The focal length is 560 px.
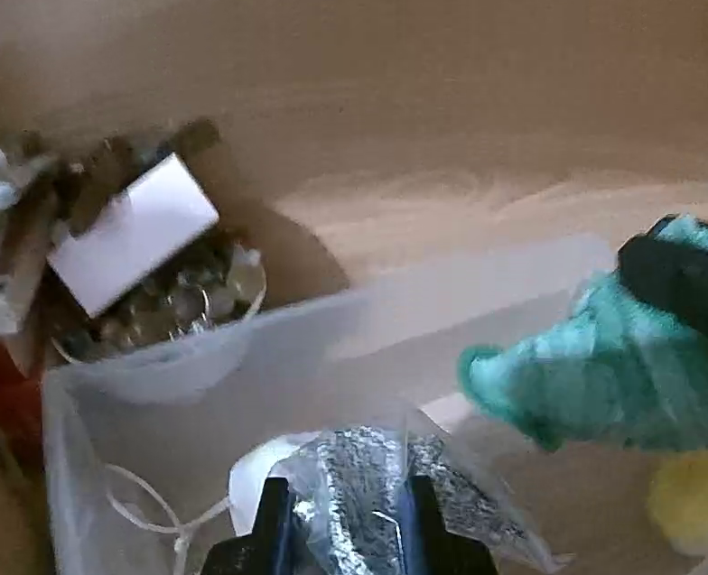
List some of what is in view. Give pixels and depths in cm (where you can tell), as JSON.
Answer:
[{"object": "yellow ball", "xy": [703, 504], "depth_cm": 17.3}, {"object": "bagged scourer", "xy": [369, 549], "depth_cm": 10.6}, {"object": "white cloth", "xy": [252, 482]}, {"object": "clear bin", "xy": [135, 404]}]

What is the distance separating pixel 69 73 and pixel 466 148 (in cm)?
22.6

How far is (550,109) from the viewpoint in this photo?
326 millimetres

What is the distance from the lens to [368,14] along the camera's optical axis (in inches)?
10.52

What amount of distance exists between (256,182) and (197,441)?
0.147 metres

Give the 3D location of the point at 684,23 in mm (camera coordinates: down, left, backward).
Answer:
(-197, -232, -313)

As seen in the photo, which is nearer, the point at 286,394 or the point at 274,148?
the point at 286,394

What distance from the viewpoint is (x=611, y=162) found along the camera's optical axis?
0.361 metres

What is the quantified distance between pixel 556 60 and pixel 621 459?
0.235 m

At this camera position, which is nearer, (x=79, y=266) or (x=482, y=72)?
(x=79, y=266)

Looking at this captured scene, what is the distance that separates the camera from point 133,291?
0.757 ft

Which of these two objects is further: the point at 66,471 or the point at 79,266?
the point at 79,266

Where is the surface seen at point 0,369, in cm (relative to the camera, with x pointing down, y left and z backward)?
(2.9, 14.3, -19.0)

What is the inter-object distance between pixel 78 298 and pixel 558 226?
30.9 centimetres

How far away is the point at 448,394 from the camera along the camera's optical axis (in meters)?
0.270

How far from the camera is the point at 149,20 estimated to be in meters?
0.235

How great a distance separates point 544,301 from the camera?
0.266m

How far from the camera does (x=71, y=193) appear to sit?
23.1cm
